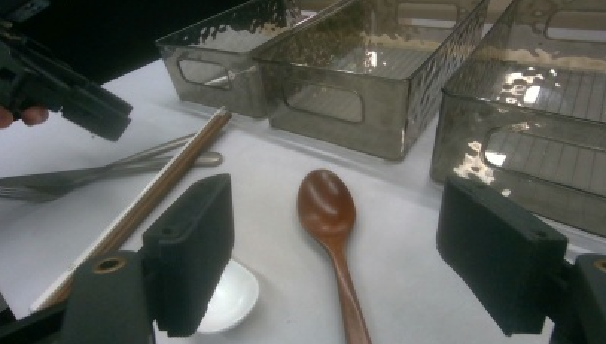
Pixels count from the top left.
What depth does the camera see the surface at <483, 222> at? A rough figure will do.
approx. 8 cm

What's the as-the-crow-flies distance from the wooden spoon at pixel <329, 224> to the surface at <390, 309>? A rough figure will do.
approx. 6 cm

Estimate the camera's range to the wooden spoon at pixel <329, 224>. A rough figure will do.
approx. 22 cm

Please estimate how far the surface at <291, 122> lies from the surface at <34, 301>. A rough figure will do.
approx. 24 cm

